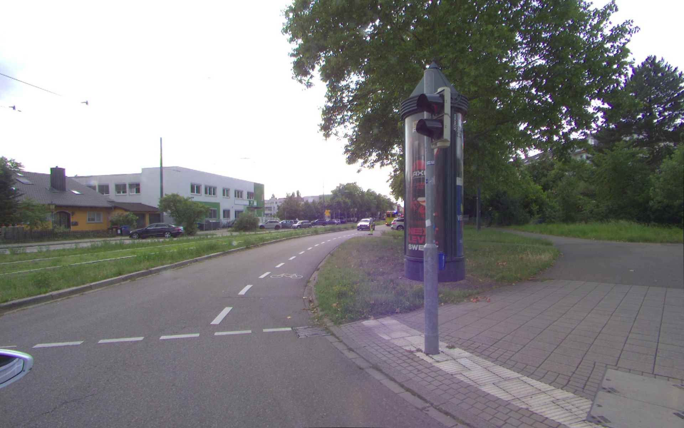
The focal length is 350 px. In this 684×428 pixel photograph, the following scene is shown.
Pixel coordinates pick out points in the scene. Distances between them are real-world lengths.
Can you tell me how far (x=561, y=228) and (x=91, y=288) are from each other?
30.0 meters

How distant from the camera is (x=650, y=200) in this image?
26826 millimetres

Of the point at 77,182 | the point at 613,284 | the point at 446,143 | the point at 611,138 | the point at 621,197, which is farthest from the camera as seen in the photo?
the point at 77,182

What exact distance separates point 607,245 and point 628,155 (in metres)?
16.6

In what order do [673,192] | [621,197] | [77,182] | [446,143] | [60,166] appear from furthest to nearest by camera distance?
[77,182] > [60,166] > [621,197] > [673,192] > [446,143]

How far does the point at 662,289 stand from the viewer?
7.71 metres

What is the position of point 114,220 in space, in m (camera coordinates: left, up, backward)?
(25.05, -0.01, -38.45)

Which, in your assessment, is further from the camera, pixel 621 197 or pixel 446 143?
pixel 621 197

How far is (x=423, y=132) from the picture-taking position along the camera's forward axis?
3.97 meters

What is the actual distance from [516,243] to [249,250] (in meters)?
14.3

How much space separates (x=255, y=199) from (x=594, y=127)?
6895 cm

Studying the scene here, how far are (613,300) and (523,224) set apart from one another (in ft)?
114

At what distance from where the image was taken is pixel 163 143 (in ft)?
138

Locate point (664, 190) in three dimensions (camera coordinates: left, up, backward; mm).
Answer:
(-21464, 1894, -23266)

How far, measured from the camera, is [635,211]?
90.8 feet

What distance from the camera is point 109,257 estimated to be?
13.9 meters

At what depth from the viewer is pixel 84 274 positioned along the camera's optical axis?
335 inches

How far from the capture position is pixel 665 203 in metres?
23.5

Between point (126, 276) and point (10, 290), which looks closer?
point (10, 290)

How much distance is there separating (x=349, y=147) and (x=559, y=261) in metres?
12.9

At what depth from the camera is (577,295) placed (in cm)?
723

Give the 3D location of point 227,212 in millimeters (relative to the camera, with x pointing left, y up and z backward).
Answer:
(21471, 1519, -65164)

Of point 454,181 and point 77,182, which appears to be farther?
point 77,182
